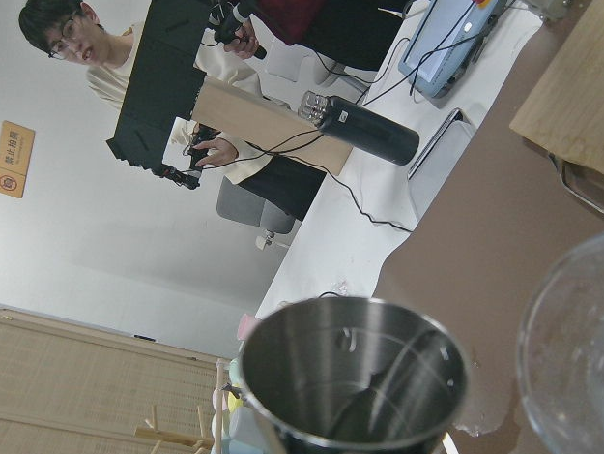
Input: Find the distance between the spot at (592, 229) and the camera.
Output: ~13.1 inches
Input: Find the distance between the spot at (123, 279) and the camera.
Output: ~103.4 inches
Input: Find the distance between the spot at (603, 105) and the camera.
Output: ~13.4 inches
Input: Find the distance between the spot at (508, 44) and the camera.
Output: ~26.6 inches
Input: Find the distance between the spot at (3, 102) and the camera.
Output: ~84.4 inches
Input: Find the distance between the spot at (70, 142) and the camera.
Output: ~89.5 inches
